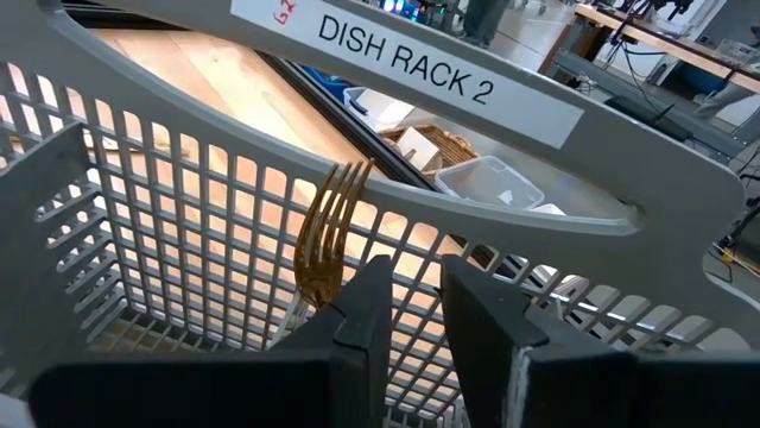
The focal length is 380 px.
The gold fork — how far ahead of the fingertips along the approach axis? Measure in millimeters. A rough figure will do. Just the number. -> 31
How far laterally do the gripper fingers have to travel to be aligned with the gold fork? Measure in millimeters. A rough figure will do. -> 32 to the left
